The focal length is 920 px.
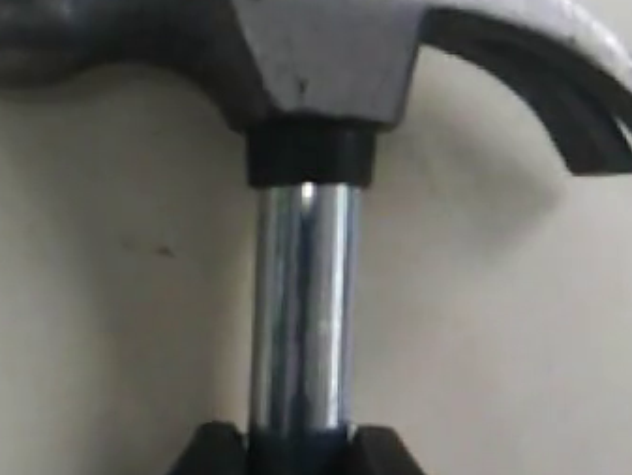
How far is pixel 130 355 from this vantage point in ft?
0.388

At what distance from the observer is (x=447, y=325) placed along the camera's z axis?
126 millimetres

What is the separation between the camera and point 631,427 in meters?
0.135

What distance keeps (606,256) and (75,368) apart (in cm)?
7.5

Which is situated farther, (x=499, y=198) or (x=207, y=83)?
(x=499, y=198)

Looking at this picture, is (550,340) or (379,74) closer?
(379,74)

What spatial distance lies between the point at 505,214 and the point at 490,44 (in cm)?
2.9

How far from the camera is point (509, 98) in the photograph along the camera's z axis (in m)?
0.129

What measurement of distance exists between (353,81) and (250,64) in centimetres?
1.1

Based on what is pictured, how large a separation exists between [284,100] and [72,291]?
1.63 inches

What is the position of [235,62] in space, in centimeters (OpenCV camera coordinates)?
(-0.8, -1.8, 9.4)

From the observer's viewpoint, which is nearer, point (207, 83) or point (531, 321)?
point (207, 83)

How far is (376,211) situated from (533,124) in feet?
0.085

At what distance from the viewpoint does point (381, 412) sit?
0.404 feet

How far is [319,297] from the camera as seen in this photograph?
10.2 centimetres

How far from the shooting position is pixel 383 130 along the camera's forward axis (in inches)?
3.93

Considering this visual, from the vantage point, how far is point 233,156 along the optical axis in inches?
4.79

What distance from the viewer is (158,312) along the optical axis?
0.119 meters

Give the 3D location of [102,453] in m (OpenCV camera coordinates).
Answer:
(-0.028, 0.028, 0.117)

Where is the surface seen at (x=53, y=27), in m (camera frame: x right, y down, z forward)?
(-0.027, -0.021, 0.094)
